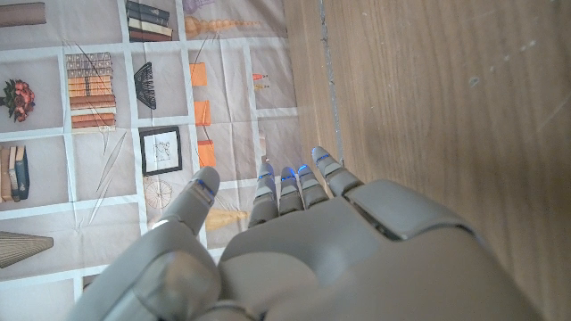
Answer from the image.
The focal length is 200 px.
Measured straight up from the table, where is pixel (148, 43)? 0.360 m
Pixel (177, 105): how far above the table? 0.308 m
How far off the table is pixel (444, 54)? 0.000 m
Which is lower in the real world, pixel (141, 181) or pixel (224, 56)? pixel (224, 56)
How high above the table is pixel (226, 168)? 0.207 m
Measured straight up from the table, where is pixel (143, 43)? 0.370 m
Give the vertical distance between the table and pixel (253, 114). 0.121 m
